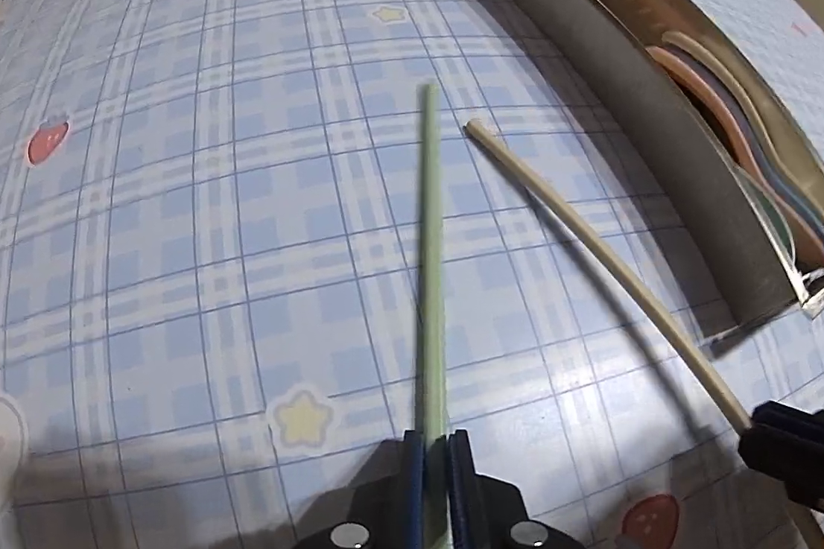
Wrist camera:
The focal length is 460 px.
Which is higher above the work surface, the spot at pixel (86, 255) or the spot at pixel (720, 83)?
It's the spot at pixel (720, 83).
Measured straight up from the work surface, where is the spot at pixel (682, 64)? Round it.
Its height is 0.02 m.
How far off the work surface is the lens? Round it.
It's 0.13 m up.
